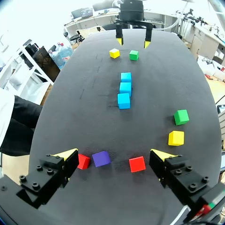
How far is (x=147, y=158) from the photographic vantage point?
0.204 metres

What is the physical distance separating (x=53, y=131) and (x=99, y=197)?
0.243m

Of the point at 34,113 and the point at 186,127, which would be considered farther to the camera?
the point at 34,113

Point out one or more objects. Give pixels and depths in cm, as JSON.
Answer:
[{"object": "purple cube", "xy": [101, 159], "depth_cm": 19.6}, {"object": "red cube", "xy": [136, 163], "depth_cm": 18.0}]

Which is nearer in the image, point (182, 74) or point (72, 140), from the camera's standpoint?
point (72, 140)

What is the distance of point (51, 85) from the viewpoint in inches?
61.42

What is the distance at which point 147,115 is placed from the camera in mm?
249

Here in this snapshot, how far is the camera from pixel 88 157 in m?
0.222

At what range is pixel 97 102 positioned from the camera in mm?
294

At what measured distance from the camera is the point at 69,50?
1617 mm

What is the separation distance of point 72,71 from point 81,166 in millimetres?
379

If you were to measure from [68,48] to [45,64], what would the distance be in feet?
2.037

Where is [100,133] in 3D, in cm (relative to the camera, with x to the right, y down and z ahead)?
(-3.1, 5.5, 25.1)

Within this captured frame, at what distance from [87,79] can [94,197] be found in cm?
38.0

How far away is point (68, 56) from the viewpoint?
5.546 ft

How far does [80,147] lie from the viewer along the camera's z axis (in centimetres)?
24.4

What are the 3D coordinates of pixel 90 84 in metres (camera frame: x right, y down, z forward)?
(-0.079, -0.099, 0.333)

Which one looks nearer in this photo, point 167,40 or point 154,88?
point 154,88
